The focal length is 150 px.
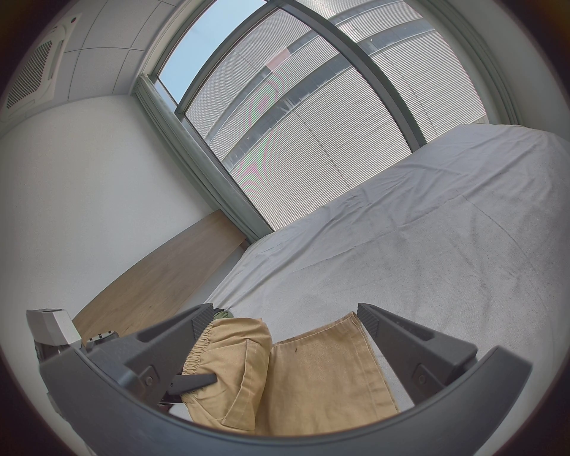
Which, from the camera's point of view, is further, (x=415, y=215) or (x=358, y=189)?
(x=358, y=189)

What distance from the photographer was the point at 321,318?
12.01 inches

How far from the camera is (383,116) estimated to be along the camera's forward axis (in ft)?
2.585

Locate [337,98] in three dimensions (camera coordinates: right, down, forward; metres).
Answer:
(0.366, -0.891, 0.835)

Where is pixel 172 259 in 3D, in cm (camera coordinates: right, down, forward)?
(-76.4, 21.2, 90.2)

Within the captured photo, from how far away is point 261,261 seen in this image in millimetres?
857

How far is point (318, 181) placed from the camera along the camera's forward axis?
45.10 inches

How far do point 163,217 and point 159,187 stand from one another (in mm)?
302

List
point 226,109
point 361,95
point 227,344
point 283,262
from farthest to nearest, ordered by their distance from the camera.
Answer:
point 226,109 > point 361,95 > point 283,262 > point 227,344

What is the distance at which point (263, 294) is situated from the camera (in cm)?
55.1

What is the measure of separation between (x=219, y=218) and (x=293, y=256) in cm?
98.3

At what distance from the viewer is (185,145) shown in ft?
3.772

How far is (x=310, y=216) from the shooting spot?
1005 mm

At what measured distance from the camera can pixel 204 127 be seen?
1.254 meters

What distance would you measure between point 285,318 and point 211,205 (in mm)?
1347

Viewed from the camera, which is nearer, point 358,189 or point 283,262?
point 283,262

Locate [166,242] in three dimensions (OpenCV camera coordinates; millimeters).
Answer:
(-829, 104, 919)

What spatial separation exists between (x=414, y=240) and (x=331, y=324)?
10.42 inches

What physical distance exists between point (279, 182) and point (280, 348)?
3.824ft

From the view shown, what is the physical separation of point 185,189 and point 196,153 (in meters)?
0.351

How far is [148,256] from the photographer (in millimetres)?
787

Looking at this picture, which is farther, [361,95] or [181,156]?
[181,156]

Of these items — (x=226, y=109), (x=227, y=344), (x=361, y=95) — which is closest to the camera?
(x=227, y=344)
